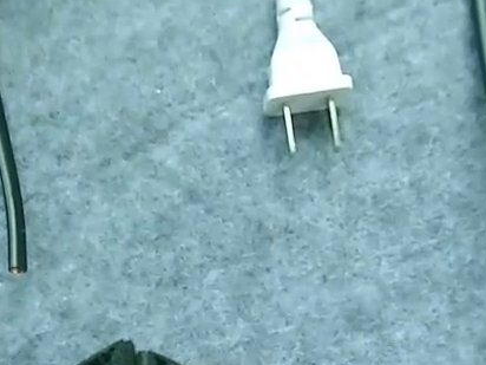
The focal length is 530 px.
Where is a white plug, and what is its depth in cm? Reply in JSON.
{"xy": [309, 82], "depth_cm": 14.9}
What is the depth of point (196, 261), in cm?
16.1
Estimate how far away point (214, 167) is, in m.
0.16
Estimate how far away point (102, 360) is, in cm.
11.3
